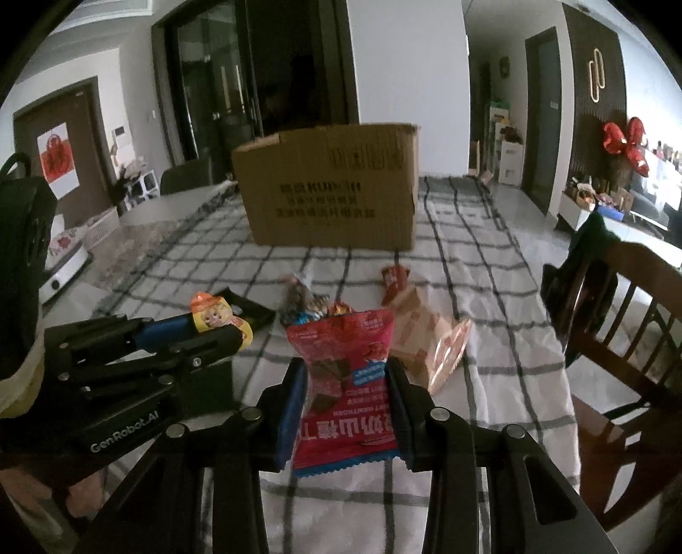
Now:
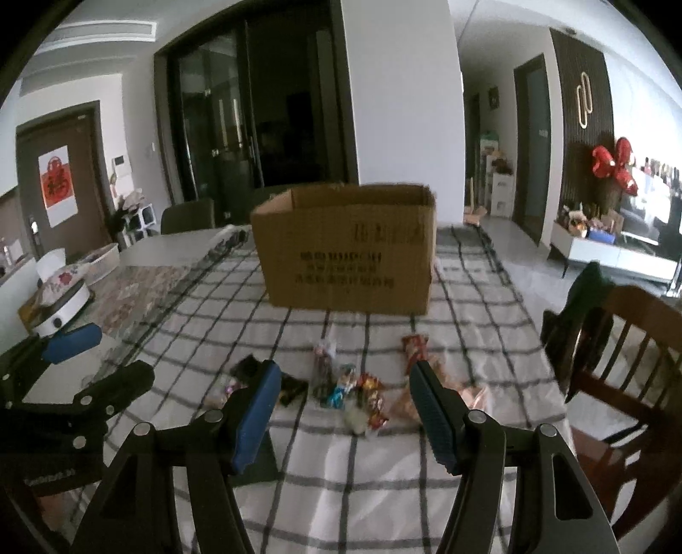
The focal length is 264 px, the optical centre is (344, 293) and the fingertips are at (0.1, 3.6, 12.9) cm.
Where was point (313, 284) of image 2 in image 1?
[294, 218]
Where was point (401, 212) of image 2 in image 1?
[379, 137]
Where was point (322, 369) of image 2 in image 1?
[292, 296]
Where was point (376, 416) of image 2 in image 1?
[343, 343]
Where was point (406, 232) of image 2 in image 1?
[385, 157]
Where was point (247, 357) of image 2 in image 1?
[224, 290]
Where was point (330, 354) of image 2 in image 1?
[304, 284]
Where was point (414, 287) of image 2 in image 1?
[397, 219]
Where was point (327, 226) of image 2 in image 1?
[305, 155]
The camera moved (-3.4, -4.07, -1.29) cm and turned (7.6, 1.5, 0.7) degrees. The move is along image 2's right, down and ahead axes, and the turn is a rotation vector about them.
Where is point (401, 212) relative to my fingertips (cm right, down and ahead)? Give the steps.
Match in image 1: (379, 137)
Lens distortion: large, but it has little effect on this depth
Without the rotation = (379, 137) rotated by (-7.6, -1.5, -0.7) degrees = (368, 181)
Parallax in x = 368 − 401 = -33 px
Pixels from centre = 368 − 344 = 24 px
Depth = (focal length × move right − pixels from centre × move ahead) / parallax = (264 × (-3.4) − 24 × (-1.29)) / (-33) = (-897.6 − (-30.96)) / (-33) = -866.64 / (-33) = 26.3 cm
Right of the camera ≈ 6.0 cm
Down from the camera ≈ -8.5 cm
From the fingertips = (right, down, depth) − fingertips = (6.0, -8.5, 26.3) − (0.1, 3.6, 12.9) = (5.9, -12.1, 13.4) cm
Between the fingers? no
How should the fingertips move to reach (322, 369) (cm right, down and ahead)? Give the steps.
Match in image 1: (292, 296)
Lens distortion: small
Without the rotation = (292, 296) rotated by (-7.6, -1.5, -0.7) degrees = (284, 332)
Parallax in x = 284 − 322 = -38 px
Pixels from centre = 284 − 344 = -60 px
Depth = (focal length × move right − pixels from centre × move ahead) / parallax = (264 × (-3.4) − (-60) × (-1.29)) / (-38) = (-897.6 − 77.4) / (-38) = -975 / (-38) = 25.7 cm
Right of the camera ≈ -2.3 cm
Down from the camera ≈ 7.6 cm
From the fingertips = (right, down, depth) − fingertips = (-2.3, 7.6, 25.7) − (0.1, 3.6, 12.9) = (-2.4, 4.0, 12.8) cm
Between the fingers? no
